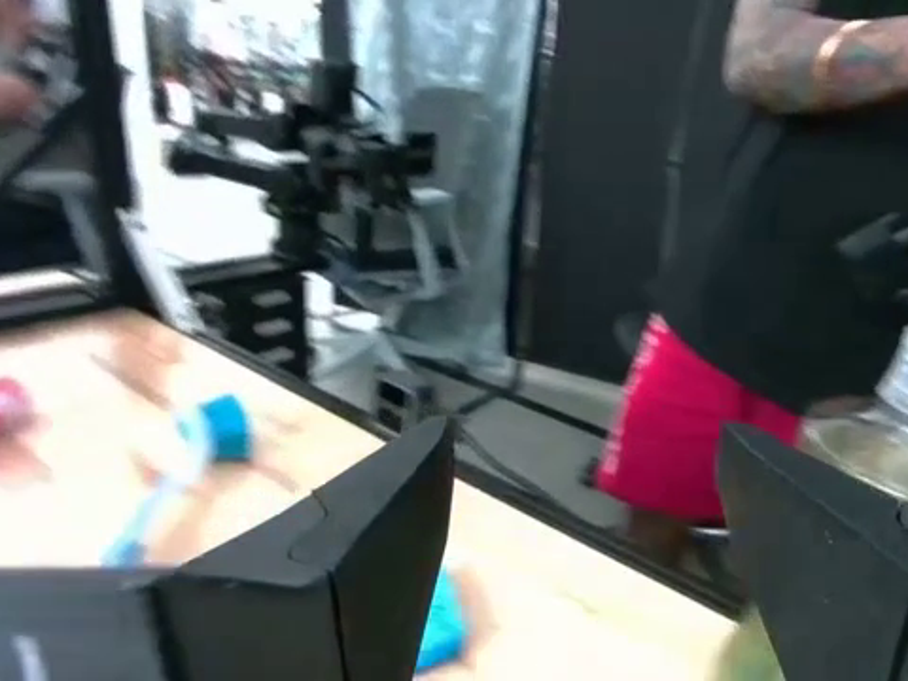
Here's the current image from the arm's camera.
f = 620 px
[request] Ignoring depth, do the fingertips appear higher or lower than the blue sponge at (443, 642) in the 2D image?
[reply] Higher.
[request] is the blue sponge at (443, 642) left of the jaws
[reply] Yes.
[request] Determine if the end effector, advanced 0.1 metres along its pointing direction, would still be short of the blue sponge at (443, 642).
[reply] Yes.
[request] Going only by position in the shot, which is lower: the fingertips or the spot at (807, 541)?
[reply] The spot at (807, 541).
